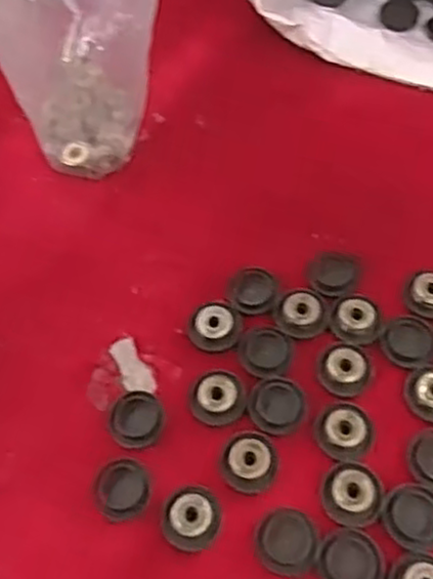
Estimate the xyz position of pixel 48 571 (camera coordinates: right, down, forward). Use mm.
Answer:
(-90, 148, 412)

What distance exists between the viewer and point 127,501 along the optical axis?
0.421 meters

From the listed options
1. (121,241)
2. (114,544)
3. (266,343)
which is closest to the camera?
(114,544)

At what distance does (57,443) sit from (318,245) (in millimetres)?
211

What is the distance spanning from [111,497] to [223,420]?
0.076m

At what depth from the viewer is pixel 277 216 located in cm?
52.1

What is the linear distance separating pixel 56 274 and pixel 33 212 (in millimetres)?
54

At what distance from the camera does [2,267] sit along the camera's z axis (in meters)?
0.491

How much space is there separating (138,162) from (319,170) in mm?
135

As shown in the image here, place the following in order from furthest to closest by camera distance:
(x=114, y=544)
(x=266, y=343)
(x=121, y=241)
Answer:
1. (x=121, y=241)
2. (x=266, y=343)
3. (x=114, y=544)

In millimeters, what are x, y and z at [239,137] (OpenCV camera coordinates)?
(17, -116, 555)

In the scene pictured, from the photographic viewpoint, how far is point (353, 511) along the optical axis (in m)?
0.412

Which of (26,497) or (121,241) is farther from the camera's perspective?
(121,241)

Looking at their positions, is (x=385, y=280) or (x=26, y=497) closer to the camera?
(x=26, y=497)

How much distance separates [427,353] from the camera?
0.454 metres

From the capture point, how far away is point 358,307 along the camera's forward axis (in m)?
0.465

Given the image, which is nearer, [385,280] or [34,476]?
[34,476]

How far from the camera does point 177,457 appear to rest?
0.434 metres

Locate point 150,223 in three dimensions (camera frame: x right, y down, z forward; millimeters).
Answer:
(-47, -47, 520)

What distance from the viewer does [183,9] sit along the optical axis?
582mm

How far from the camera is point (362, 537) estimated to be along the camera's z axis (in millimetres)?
407

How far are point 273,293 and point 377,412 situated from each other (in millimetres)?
95

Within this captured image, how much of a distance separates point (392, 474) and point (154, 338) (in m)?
0.162
